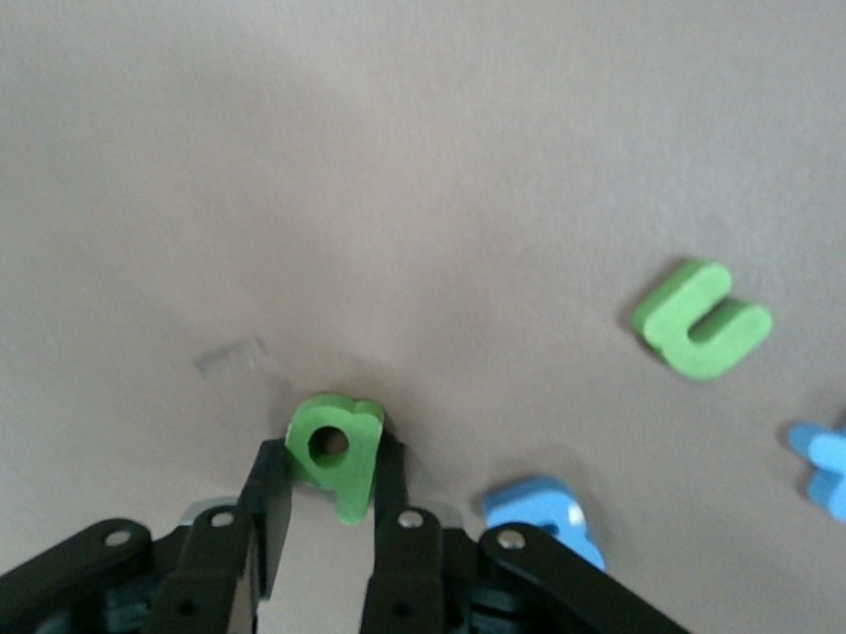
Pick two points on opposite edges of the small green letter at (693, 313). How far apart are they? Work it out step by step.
Physical span ~ 2.5 cm
Opposite edges: (663, 283), (740, 360)
Span in pixels = sqrt((740 - 663)**2 + (360 - 283)**2) = 109 px
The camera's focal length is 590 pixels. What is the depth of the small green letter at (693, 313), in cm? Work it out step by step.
Depth = focal length * physical span / span in pixels = 590 * 2.5 / 109 = 13.5 cm
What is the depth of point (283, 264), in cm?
15.0
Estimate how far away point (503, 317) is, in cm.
14.9
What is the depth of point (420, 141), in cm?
14.2
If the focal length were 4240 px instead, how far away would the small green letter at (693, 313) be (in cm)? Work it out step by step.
Depth = focal length * physical span / span in pixels = 4240 * 2.5 / 109 = 97.2 cm
